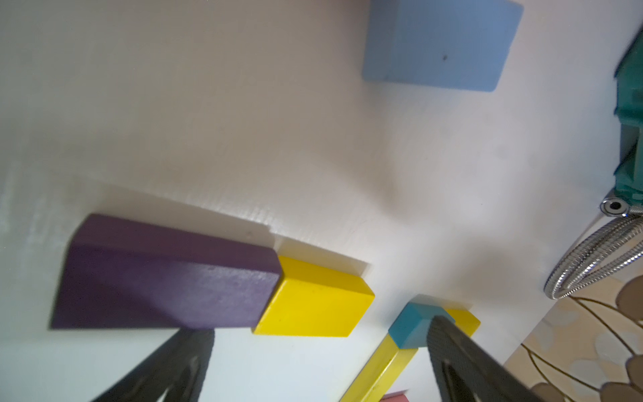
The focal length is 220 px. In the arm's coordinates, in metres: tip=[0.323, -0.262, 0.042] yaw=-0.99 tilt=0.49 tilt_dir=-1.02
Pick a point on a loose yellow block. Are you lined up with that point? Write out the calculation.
Loose yellow block: pixel (312, 303)
Where the gripper would land: (310, 308)
Gap right in the image: about 0.001 m
Gap up in the image: about 0.003 m
Image right, in the arm's axes = (cos(yaw), sin(yaw)) = (cos(-0.99), sin(-0.99)) = (0.549, -0.836)
Image up, in the arm's axes = (-sin(yaw), cos(yaw)) = (0.836, 0.549)
Move = gap right * image right + gap up * image up = 0.001 * (0.549, -0.836) + 0.003 * (0.836, 0.549) = (0.003, 0.001) m
New position = tip + move = (0.323, -0.262) + (0.003, 0.001) = (0.326, -0.261) m
Length of the move = sqrt(0.003^2 + 0.001^2) = 0.003 m
Lined up (within 0.02 m)? 0.003 < 0.02, so yes
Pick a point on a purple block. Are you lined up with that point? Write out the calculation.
Purple block: pixel (166, 281)
Where the gripper would land: (310, 308)
Gap right in the image: about -0.047 m
Gap up in the image: about 0.036 m
Image right, in the arm's axes = (cos(yaw), sin(yaw)) = (cos(-0.99), sin(-0.99)) = (0.549, -0.836)
Image up, in the arm's axes = (-sin(yaw), cos(yaw)) = (0.836, 0.549)
Move = gap right * image right + gap up * image up = -0.047 * (0.549, -0.836) + 0.036 * (0.836, 0.549) = (0.004, 0.059) m
New position = tip + move = (0.323, -0.262) + (0.004, 0.059) = (0.327, -0.203) m
Length of the move = sqrt(0.004^2 + 0.059^2) = 0.059 m
Lined up (within 0.02 m)? 0.059 >= 0.02, so no
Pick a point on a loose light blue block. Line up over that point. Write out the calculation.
Loose light blue block: pixel (437, 44)
Where the gripper would land: (310, 308)
Gap right in the image: about 0.048 m
Gap up in the image: about 0.097 m
Image right, in the arm's axes = (cos(yaw), sin(yaw)) = (cos(-0.99), sin(-0.99)) = (0.549, -0.836)
Image up, in the arm's axes = (-sin(yaw), cos(yaw)) = (0.836, 0.549)
Move = gap right * image right + gap up * image up = 0.048 * (0.549, -0.836) + 0.097 * (0.836, 0.549) = (0.107, 0.013) m
New position = tip + move = (0.323, -0.262) + (0.107, 0.013) = (0.430, -0.249) m
Length of the move = sqrt(0.107^2 + 0.013^2) = 0.108 m
Lined up already (within 0.02 m)? 0.108 >= 0.02, so no
